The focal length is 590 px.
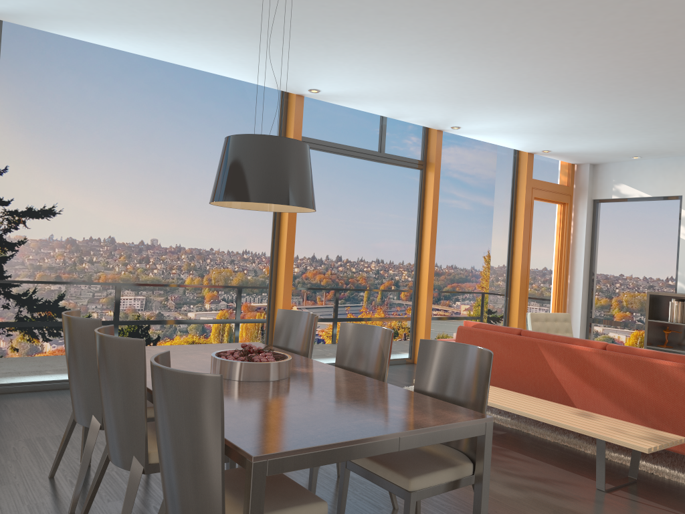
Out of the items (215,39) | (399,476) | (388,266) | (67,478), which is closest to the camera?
(399,476)

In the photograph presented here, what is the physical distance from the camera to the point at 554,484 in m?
3.79

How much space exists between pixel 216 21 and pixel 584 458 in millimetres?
4331

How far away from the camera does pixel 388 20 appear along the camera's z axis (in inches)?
174

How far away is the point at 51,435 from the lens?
13.5 feet

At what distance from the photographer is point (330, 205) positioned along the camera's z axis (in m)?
7.17

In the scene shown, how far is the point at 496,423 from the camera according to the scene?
5.19 meters

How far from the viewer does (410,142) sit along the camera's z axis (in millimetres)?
7903

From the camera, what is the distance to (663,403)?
13.2 feet

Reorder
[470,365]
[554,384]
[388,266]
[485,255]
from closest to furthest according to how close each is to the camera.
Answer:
[470,365], [554,384], [388,266], [485,255]

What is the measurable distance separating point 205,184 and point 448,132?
138 inches

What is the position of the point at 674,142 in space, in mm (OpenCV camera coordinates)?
(4375, -1434, 7814)

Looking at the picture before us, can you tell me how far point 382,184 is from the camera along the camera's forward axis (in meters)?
7.64

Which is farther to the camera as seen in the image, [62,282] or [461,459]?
[62,282]

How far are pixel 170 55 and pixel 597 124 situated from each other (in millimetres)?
4908

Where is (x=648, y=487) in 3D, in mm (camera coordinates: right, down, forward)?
(1983, 1527, 3843)

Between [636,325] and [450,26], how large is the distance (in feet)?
21.5

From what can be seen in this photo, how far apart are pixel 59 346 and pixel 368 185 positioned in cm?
397

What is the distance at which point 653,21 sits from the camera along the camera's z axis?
13.6ft

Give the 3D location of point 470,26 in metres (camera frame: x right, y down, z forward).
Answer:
(0.96, -1.68, 4.44)

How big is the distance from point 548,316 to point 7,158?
20.3 feet

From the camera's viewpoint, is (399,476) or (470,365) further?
(470,365)

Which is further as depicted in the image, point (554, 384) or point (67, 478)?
point (554, 384)
